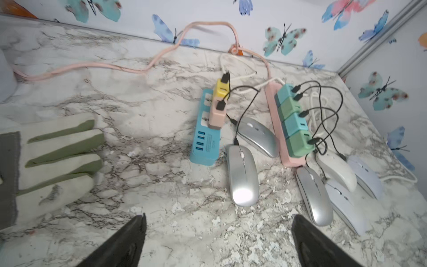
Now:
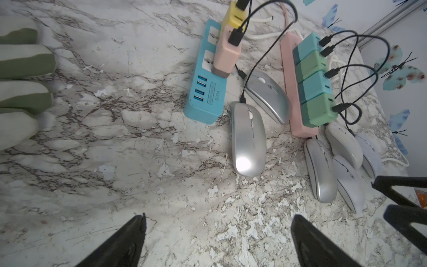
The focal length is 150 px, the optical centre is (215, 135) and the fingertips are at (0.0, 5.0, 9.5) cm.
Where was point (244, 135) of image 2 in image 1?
[238, 172]
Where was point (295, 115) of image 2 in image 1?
[282, 148]
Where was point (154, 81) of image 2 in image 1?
[167, 139]
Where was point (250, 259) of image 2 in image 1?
out of view
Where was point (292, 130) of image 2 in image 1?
[282, 161]
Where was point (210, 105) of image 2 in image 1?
[208, 152]
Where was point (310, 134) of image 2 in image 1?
[297, 163]
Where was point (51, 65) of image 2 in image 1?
[102, 140]
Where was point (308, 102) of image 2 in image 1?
[290, 138]
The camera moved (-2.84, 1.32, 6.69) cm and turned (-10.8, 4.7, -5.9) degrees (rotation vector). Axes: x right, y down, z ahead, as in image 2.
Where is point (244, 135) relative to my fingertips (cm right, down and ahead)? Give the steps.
In image 1: (238, 172)
Lens distortion: small
With the camera's turn undone = (238, 172) rotated by (10.8, -4.7, 5.9) degrees = (223, 144)
Shift in x = 223 − 244 = -21 px
Pixels from centre = 223 − 215 = 8 px
Depth = (focal length × move right − pixels from centre × move ahead) ÷ shift = (150 × (-2.84) − 8 × 6.69) ÷ (-21) = (-426 − 53.52) ÷ (-21) = -479.52 ÷ (-21) = 22.8 cm
Right of the camera = (x − centre x) × depth ÷ focal length = (244 − 215) × 22.8 ÷ 150 = 4.4 cm
Down from the camera = (y − centre y) × depth ÷ focal length = (135 − 135) × 22.8 ÷ 150 = 0.0 cm
Offset = (right, down, depth) − fingertips = (4.4, 0.0, 22.8) − (0.0, 5.0, 9.5) = (4.4, -5.0, 13.3) cm
Would the fingertips close on that exact spot? no
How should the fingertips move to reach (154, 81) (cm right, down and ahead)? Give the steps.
In image 1: (167, 139)
Lens distortion: small, but non-square pixels can throw off triangulation
Depth by eye ≈ 21.4 cm
Right of the camera ≈ -8.7 cm
Down from the camera ≈ -7.3 cm
Offset = (right, down, depth) − fingertips = (-8.7, -7.3, 21.4) − (0.0, 5.0, 9.5) = (-8.7, -12.3, 11.9) cm
Would the fingertips close on that exact spot? no
